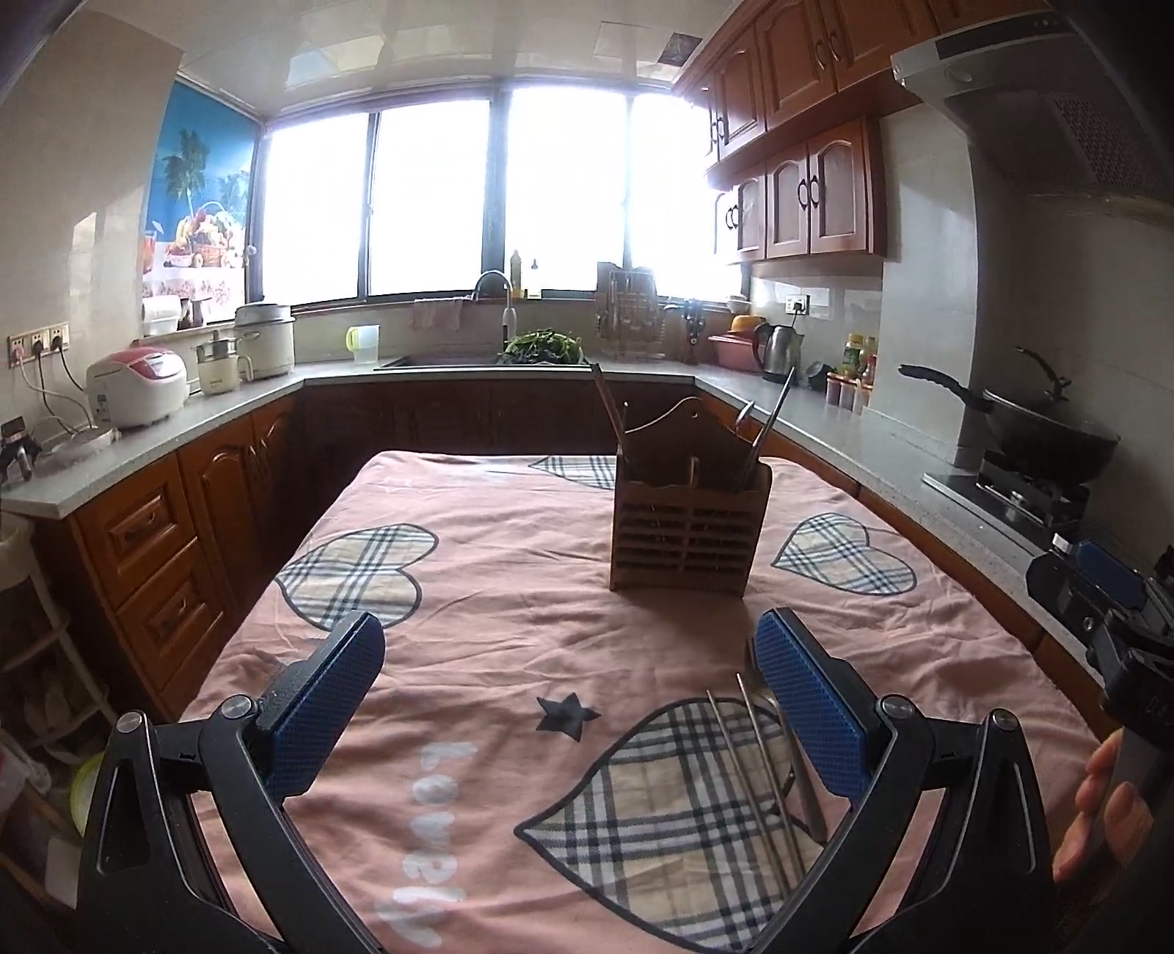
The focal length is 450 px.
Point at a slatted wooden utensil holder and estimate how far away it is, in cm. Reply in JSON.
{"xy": [690, 525], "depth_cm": 41.3}
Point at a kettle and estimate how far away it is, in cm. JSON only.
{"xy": [778, 353], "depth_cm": 154.0}
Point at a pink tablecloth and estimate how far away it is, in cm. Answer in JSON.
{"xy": [514, 610], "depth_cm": 40.8}
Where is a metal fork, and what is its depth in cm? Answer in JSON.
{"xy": [808, 805], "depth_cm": 20.4}
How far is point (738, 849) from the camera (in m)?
0.184
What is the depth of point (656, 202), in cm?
198.0
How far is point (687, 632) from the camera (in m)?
0.379
